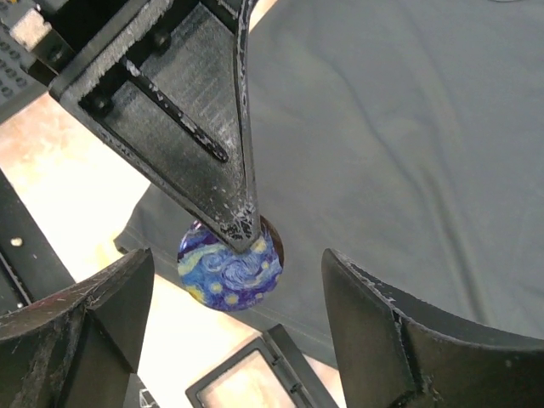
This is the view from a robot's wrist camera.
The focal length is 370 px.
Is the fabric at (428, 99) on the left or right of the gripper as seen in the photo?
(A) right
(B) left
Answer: A
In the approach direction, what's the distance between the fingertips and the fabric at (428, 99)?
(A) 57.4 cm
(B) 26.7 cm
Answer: B
